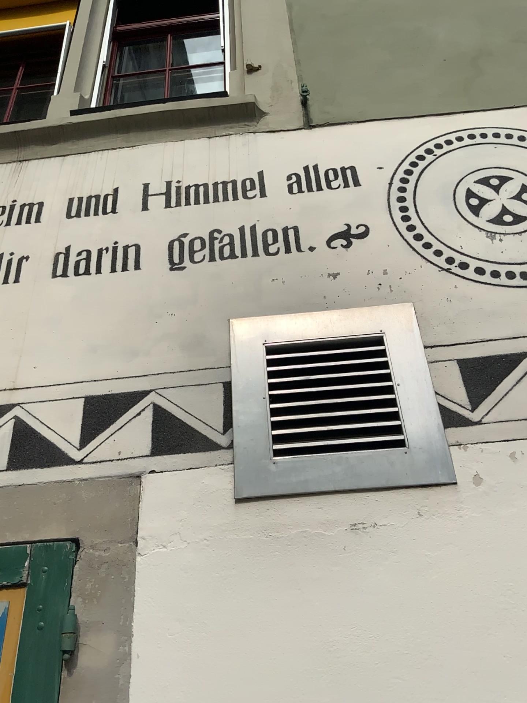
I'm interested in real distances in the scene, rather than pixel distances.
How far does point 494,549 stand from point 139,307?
3.92ft

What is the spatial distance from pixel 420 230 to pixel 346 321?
442 millimetres

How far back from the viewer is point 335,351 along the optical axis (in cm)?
173

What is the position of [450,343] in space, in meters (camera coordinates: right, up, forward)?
(0.54, 0.00, 1.68)

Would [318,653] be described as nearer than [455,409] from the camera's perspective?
Yes

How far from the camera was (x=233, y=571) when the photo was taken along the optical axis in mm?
1402

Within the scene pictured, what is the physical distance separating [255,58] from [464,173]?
1086 mm

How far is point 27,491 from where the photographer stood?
1.56 metres

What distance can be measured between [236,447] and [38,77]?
261cm

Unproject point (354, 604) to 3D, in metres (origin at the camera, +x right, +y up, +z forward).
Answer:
(0.21, -0.59, 1.34)

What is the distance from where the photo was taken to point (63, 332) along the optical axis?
1.82 m

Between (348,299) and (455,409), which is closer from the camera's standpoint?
(455,409)

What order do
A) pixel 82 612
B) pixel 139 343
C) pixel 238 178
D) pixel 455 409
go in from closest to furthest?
1. pixel 82 612
2. pixel 455 409
3. pixel 139 343
4. pixel 238 178

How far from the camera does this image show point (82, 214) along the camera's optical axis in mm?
2086

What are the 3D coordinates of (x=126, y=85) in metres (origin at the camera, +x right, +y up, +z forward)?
(-0.70, 1.33, 3.01)

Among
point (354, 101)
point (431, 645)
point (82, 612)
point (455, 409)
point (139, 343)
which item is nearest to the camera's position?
point (431, 645)

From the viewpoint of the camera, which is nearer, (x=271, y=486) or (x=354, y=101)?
(x=271, y=486)

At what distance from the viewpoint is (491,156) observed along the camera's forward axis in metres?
2.07

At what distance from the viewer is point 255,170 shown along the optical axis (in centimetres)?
214

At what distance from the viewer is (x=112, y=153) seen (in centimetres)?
226

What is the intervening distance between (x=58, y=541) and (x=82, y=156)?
147cm

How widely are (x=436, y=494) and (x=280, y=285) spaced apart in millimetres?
776

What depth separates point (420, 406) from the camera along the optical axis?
157 cm
